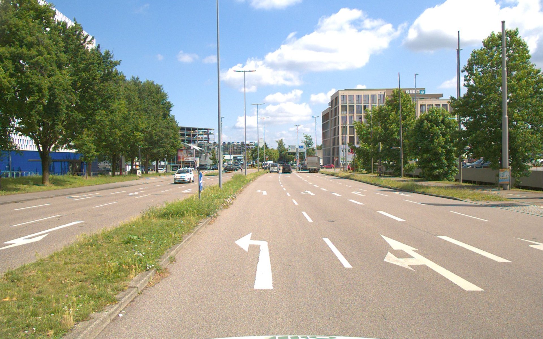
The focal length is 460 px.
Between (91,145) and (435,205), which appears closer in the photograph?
(435,205)

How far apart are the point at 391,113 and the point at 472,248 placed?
159ft

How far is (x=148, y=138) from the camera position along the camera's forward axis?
74633mm

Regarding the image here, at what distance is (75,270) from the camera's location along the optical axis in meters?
6.23

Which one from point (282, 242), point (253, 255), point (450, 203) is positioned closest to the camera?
point (253, 255)

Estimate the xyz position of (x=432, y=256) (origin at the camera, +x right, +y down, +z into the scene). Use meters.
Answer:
(2.80, 1.54, 8.19)

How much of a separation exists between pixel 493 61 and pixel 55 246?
28.8 m

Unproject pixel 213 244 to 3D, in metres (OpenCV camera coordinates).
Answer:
(-1.26, 1.50, 9.25)

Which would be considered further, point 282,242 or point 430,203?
point 430,203

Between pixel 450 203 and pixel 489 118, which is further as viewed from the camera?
pixel 489 118

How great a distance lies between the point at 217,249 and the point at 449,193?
19994 mm

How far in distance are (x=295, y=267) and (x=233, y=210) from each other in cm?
941

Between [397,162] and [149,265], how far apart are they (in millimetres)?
52652

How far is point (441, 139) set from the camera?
135ft

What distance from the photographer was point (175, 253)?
7613mm

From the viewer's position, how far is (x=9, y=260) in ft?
25.1

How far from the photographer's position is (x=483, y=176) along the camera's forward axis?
4572 cm

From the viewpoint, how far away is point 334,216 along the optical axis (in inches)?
586

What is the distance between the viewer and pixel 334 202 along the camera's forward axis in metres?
20.7

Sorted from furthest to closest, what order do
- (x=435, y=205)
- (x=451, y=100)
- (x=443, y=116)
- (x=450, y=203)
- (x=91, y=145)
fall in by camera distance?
(x=91, y=145)
(x=443, y=116)
(x=451, y=100)
(x=450, y=203)
(x=435, y=205)

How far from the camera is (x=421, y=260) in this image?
25.8 ft

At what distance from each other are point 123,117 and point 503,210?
59281 millimetres

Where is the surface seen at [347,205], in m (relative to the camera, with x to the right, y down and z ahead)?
(2.98, 1.56, 19.08)
